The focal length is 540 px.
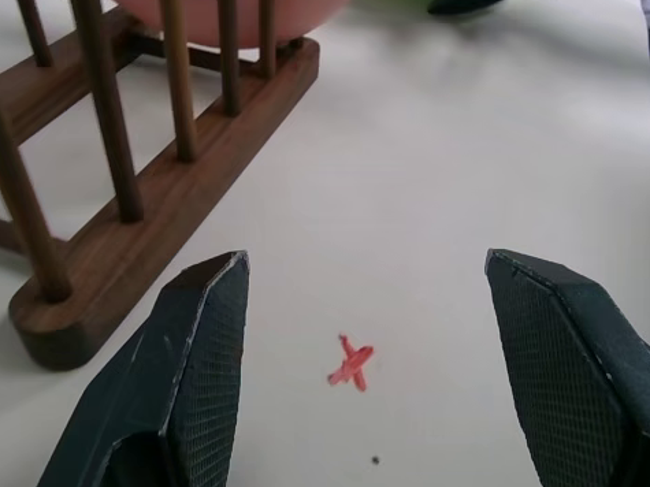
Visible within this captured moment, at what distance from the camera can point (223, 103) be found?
8.91 inches

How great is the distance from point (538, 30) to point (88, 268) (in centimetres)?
35.2

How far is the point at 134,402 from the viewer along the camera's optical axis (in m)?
0.06

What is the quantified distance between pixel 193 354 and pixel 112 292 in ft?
0.33

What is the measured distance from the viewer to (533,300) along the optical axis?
0.275ft

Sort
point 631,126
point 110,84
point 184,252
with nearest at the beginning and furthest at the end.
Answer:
1. point 110,84
2. point 184,252
3. point 631,126

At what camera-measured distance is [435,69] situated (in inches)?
12.68

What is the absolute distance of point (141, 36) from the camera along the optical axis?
28.3cm

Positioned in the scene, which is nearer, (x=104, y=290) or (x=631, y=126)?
(x=104, y=290)

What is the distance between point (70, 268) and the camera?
0.16 metres

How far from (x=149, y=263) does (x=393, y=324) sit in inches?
3.28

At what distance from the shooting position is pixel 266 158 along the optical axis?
241mm

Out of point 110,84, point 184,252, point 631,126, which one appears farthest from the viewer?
point 631,126

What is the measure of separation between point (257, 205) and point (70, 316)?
9.1cm

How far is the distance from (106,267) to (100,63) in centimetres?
6.0

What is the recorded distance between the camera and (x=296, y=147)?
9.84 inches

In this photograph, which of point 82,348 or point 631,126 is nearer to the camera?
point 82,348

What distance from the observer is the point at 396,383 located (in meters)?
0.17

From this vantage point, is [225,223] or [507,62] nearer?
[225,223]

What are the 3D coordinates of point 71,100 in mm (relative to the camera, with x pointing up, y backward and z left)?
(68, -250, 120)

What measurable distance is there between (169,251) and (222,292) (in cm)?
10.7

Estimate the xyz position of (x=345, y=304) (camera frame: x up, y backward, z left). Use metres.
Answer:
(-0.021, -0.187, -0.007)

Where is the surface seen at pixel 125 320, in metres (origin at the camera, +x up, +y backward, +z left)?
(-0.025, -0.171, 0.063)
